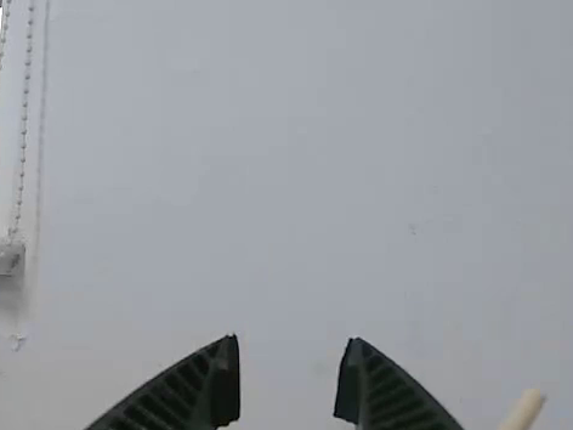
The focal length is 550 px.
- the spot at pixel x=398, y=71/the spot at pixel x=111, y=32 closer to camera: spot at pixel x=398, y=71
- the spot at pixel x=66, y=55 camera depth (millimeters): 449
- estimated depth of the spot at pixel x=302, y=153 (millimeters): 349
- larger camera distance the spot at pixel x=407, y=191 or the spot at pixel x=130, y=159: spot at pixel x=130, y=159
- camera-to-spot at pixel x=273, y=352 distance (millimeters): 348
